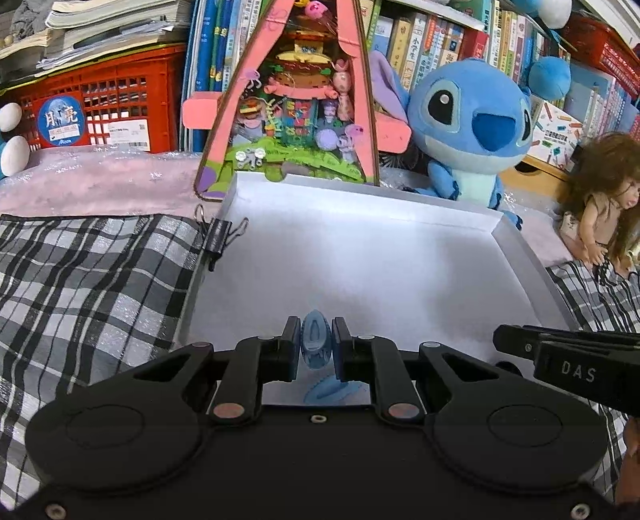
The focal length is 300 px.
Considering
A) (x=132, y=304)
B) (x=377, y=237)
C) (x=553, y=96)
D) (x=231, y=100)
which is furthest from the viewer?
(x=553, y=96)

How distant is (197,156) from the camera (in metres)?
0.325

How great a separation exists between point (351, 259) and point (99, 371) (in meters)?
0.198

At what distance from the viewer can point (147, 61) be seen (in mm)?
239

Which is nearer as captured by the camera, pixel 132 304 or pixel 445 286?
pixel 132 304

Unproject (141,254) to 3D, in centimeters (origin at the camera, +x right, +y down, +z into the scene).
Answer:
(-13.1, 0.2, 19.4)

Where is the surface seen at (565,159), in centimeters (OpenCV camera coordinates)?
(42.6, -16.0, 36.3)

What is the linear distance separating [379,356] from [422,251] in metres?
0.194

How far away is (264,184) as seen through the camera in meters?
0.266

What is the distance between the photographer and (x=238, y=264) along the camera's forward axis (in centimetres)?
21.2

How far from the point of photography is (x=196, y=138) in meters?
0.329

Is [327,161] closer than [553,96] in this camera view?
Yes

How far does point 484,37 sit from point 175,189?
405mm

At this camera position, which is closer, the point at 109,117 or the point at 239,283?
the point at 239,283

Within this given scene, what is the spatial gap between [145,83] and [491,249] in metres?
0.436

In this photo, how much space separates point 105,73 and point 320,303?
355mm

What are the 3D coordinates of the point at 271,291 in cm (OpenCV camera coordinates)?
(-3.2, 2.7, 20.2)

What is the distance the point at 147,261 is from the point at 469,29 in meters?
0.440

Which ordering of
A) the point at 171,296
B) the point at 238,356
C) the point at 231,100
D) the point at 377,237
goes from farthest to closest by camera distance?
the point at 377,237 → the point at 231,100 → the point at 171,296 → the point at 238,356

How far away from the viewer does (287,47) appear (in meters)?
0.210

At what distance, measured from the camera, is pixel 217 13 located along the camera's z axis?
0.772 ft

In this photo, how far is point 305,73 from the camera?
8.75 inches

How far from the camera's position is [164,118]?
292 millimetres
